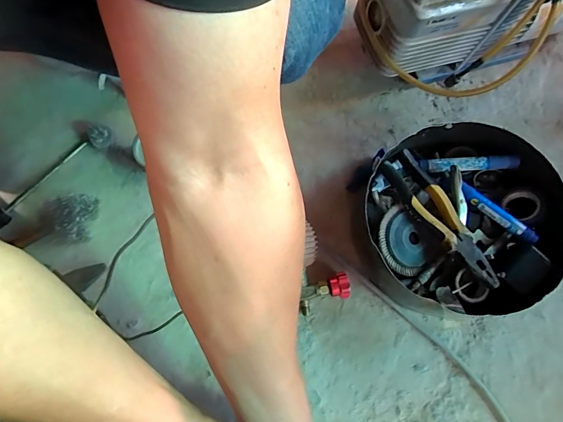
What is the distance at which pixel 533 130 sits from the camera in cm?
60.2

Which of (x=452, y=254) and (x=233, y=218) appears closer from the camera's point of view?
(x=233, y=218)

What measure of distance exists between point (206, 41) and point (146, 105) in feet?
0.174

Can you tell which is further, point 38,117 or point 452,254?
point 38,117

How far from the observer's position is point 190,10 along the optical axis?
162 mm

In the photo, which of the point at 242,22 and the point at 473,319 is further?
the point at 473,319

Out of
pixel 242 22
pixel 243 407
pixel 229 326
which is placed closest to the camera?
pixel 242 22

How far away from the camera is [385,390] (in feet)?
1.611

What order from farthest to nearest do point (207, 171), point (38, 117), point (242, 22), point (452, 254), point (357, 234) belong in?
1. point (38, 117)
2. point (357, 234)
3. point (452, 254)
4. point (207, 171)
5. point (242, 22)

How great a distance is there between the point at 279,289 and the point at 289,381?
91 millimetres

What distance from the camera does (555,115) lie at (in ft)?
2.035

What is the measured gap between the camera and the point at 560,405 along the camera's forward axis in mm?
496

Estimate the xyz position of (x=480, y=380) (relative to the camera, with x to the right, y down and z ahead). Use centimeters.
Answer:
(25.4, 21.7, 49.7)

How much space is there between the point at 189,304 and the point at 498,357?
0.442m

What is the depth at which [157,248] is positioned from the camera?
1.740 ft

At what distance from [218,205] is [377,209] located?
0.318 m

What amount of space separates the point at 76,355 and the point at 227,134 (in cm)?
18.2

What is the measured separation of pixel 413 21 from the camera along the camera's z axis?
18.28 inches

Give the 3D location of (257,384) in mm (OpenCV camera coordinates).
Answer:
(-18, 133, 297)

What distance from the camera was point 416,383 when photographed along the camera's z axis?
0.497 meters

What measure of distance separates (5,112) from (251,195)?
1.784 ft

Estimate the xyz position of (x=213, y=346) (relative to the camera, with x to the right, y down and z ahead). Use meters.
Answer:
(-0.050, 0.100, 0.286)

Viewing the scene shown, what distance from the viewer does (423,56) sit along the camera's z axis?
541 mm
